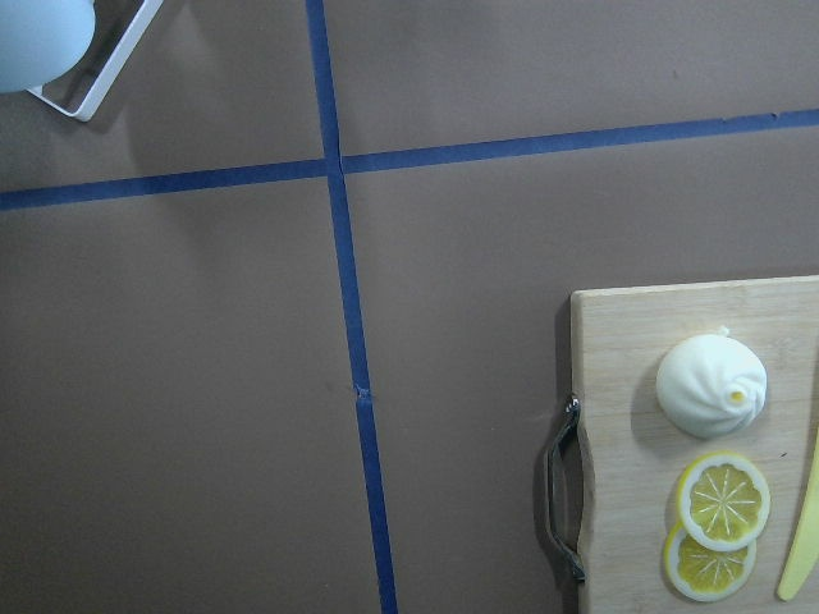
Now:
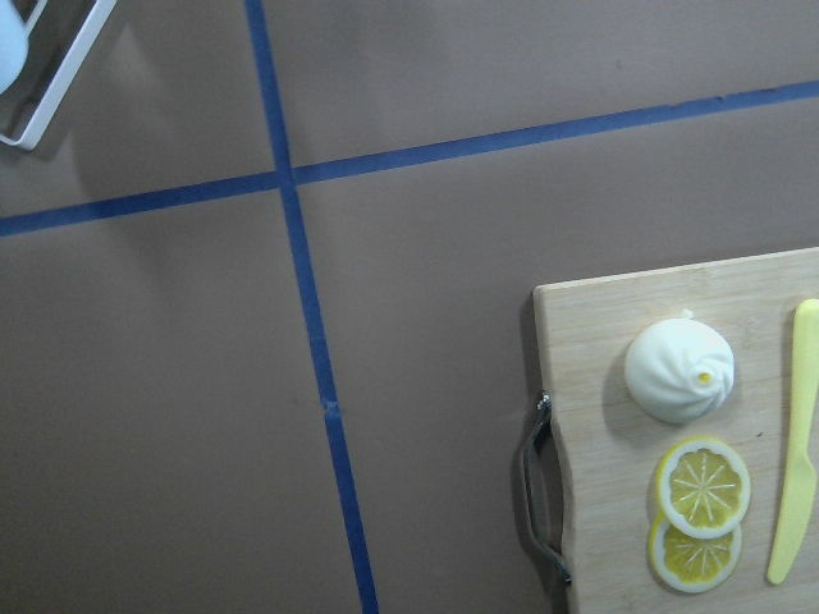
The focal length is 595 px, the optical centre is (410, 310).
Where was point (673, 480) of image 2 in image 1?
[694, 492]
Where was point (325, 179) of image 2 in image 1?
[373, 170]
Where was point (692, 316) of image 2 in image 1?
[729, 333]
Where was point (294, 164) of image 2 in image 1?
[344, 153]
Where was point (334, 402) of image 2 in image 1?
[367, 389]
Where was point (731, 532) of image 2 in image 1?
[746, 547]
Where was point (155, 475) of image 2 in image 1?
[188, 447]
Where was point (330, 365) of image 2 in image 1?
[365, 354]
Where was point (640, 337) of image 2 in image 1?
[674, 350]
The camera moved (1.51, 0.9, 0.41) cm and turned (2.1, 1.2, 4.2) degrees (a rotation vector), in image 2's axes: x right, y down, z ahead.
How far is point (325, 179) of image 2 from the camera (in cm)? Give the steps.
Match in image 1: (373, 170)
Lens distortion: small
Corrected for the turn = (373, 170) rotated by (-2.1, -1.2, -4.2) degrees = (352, 196)
Disparity in x = 352 - 325 = 27 px
Pixels from centre = 352 - 410 = -58 px
Depth = (focal length * move right - pixels from centre * move ahead) / disparity = (595 * 1.51 - (-58) * 0.41) / 27 = (898.45 - (-23.78)) / 27 = 922.23 / 27 = 34.2 cm
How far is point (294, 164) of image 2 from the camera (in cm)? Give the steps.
Match in image 1: (344, 153)
Lens distortion: small
Corrected for the turn = (344, 153) rotated by (-2.1, -1.2, -4.2) degrees = (322, 181)
Disparity in x = 322 - 294 = 28 px
Pixels from centre = 322 - 410 = -88 px
Depth = (focal length * move right - pixels from centre * move ahead) / disparity = (595 * 1.51 - (-88) * 0.41) / 28 = (898.45 - (-36.08)) / 28 = 934.53 / 28 = 33.4 cm
